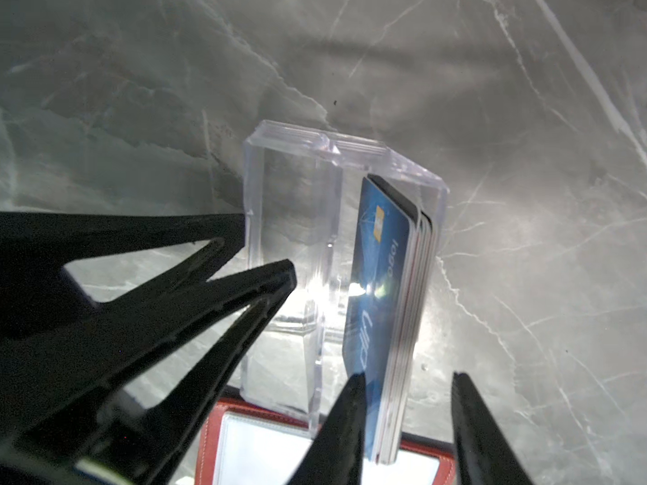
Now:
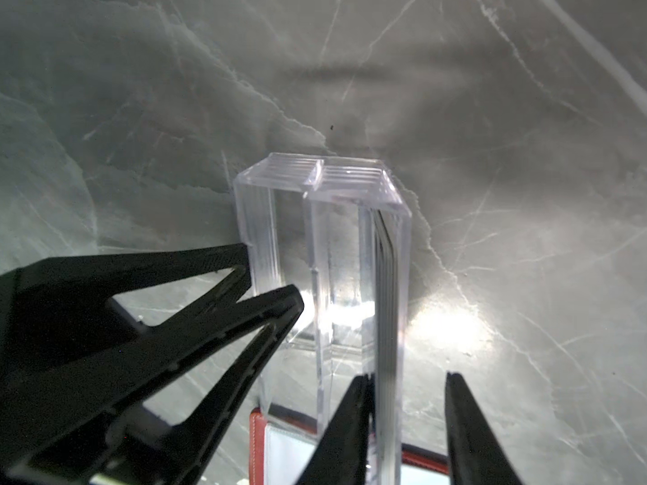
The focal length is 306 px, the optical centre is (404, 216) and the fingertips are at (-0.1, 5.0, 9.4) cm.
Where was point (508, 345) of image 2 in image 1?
[482, 326]
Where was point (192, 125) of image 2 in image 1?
[169, 77]
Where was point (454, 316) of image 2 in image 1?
[436, 298]
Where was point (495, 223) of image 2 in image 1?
[483, 212]
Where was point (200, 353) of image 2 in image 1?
[196, 326]
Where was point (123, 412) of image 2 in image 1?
[118, 387]
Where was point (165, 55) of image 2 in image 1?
out of view
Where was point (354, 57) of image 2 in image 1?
[367, 36]
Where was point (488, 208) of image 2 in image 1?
[479, 198]
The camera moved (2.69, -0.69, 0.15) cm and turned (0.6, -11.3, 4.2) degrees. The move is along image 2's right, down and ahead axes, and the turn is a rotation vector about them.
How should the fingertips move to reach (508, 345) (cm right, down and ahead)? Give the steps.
In image 1: (482, 326)
Lens distortion: small
With the camera's turn undone = (482, 326) rotated by (-0.6, 11.3, -4.2) degrees = (560, 329)
Shift in x = 560 - 508 = 52 px
Pixels from centre = 560 - 404 = 156 px
Depth = (focal length * move right - pixels from centre * move ahead) / shift = (306 * 2.69 - 156 * 0.15) / 52 = (823.14 - 23.4) / 52 = 799.74 / 52 = 15.4 cm
Right of the camera ≈ 5.2 cm
Down from the camera ≈ 6.1 cm
Offset = (right, down, depth) - fingertips = (5.2, 6.1, 15.4) - (-0.1, 5.0, 9.4) = (5.3, 1.1, 6.0) cm
Between the fingers? no
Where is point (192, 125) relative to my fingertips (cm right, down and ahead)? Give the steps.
In image 1: (169, 77)
Lens distortion: small
With the camera's turn undone = (169, 77) rotated by (-0.6, 11.3, -4.2) degrees = (246, 110)
Shift in x = 246 - 192 = 54 px
Pixels from centre = 246 - 404 = -158 px
Depth = (focal length * move right - pixels from centre * move ahead) / shift = (306 * 2.69 - (-158) * 0.15) / 54 = (823.14 - (-23.7)) / 54 = 846.84 / 54 = 15.7 cm
Right of the camera ≈ -11.0 cm
Down from the camera ≈ -4.4 cm
Offset = (right, down, depth) - fingertips = (-11.0, -4.4, 15.7) - (-0.1, 5.0, 9.4) = (-10.9, -9.4, 6.3) cm
Between the fingers? no
